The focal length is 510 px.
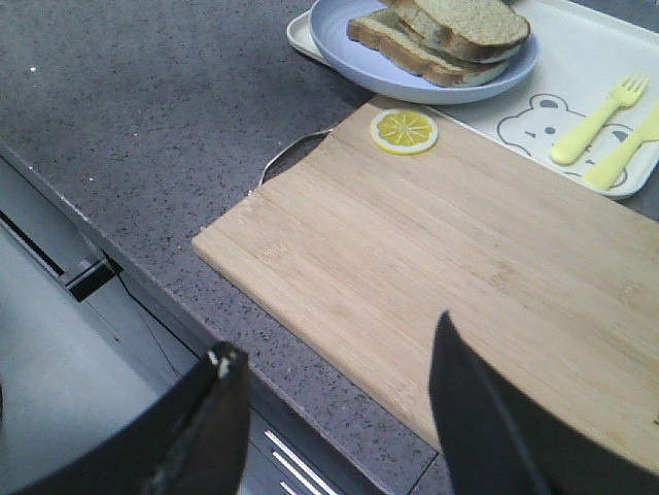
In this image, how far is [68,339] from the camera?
1230 millimetres

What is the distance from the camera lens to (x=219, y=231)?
373 mm

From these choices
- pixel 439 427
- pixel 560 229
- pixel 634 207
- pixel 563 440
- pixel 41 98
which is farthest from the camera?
pixel 41 98

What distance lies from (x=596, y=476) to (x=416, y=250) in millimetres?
304

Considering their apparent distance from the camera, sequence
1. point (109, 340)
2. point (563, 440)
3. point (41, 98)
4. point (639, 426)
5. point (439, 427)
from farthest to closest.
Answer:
point (109, 340), point (41, 98), point (639, 426), point (439, 427), point (563, 440)

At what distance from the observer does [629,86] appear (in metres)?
0.494

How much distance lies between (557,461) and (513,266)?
306mm

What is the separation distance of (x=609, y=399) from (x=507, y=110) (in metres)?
0.280

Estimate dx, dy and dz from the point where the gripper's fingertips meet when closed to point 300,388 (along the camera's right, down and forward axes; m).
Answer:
(-0.019, 0.063, 0.201)

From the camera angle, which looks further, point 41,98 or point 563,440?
point 41,98

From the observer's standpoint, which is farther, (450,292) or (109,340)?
(109,340)

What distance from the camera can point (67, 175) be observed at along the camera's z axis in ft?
1.406

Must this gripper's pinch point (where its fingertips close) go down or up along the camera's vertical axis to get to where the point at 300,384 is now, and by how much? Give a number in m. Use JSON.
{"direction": "down", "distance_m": 0.061}

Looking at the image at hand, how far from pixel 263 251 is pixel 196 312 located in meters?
0.062

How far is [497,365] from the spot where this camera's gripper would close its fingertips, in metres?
0.224

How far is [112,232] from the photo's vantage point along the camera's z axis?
392mm

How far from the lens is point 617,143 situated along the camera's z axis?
0.451 metres

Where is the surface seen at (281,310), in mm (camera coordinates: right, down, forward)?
(-30, 50, 336)

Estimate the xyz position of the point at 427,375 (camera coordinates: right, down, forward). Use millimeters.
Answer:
(61, 85, 307)

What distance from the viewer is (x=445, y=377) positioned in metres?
0.102

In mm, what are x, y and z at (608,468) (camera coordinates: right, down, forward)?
(35, 29, 64)

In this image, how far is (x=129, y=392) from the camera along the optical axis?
3.780 ft

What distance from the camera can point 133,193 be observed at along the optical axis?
1.366 ft

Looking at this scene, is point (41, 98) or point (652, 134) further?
point (41, 98)

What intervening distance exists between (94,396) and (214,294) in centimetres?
95.8

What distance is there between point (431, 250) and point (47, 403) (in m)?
1.103

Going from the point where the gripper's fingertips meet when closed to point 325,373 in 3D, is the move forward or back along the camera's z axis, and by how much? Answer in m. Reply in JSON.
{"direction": "forward", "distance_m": 0.207}
